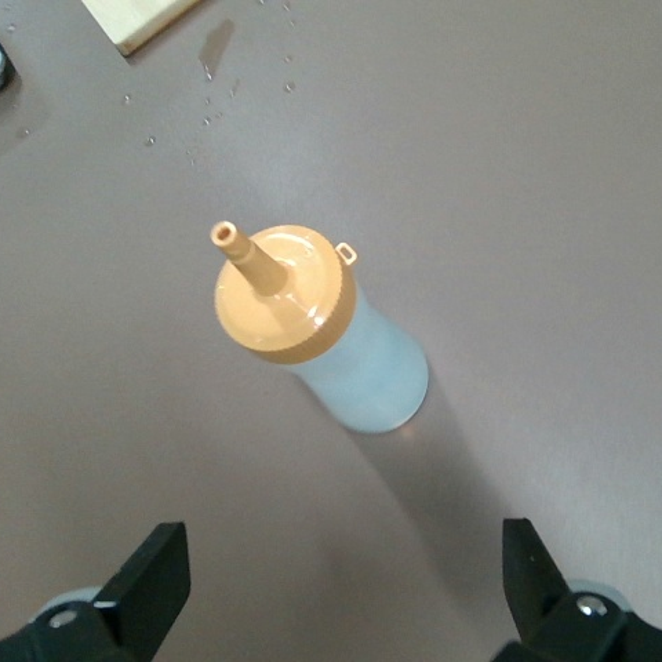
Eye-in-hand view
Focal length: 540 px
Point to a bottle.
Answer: <331, 338>
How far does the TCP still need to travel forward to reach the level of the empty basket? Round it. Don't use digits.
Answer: not found
